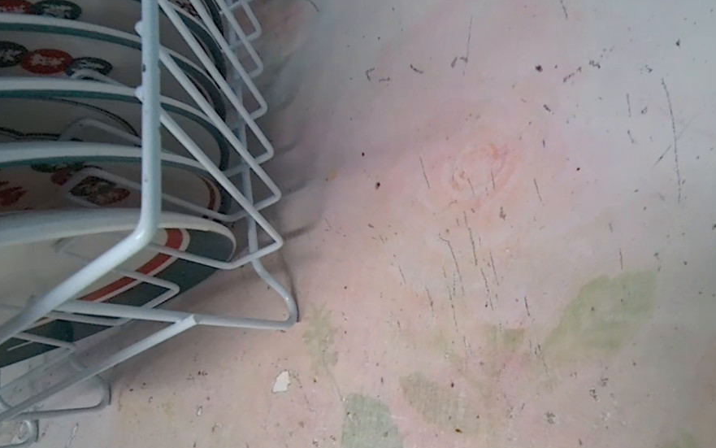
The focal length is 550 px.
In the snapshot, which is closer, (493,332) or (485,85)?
(493,332)

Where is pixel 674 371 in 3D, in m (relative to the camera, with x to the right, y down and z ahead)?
(0.114, 0.049, 0.175)

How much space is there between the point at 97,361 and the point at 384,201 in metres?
0.222

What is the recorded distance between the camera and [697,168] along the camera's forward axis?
0.196 meters

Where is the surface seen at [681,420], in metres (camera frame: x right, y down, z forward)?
(0.114, 0.064, 0.168)

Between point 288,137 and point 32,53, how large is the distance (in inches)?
4.96

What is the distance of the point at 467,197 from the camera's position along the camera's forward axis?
258 mm

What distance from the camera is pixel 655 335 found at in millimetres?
184

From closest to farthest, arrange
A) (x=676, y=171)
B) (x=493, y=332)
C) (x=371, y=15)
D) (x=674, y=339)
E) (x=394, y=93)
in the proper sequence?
(x=674, y=339) < (x=676, y=171) < (x=493, y=332) < (x=394, y=93) < (x=371, y=15)

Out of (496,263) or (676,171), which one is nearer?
(676,171)

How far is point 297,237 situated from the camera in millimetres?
319

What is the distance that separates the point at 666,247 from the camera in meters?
0.193

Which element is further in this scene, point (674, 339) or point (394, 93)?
point (394, 93)

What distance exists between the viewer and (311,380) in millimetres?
281

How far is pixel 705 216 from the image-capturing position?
0.188 metres

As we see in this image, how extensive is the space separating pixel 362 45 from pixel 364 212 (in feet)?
0.307

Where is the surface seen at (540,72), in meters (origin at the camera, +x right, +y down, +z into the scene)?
(0.085, -0.064, 0.256)

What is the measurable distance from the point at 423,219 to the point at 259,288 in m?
0.106

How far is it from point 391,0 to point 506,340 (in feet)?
0.640

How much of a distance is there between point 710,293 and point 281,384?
0.210 meters

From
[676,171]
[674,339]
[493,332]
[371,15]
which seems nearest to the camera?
[674,339]

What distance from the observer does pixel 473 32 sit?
0.288 meters

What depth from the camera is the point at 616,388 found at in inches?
7.34
